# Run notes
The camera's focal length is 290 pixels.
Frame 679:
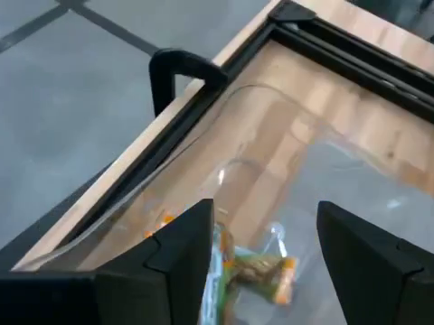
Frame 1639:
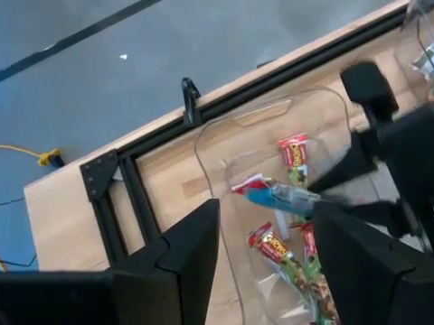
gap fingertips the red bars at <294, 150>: 0.290 m
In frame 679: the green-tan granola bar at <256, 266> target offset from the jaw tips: 0.000 m to the left; 0.119 m down; 0.119 m forward
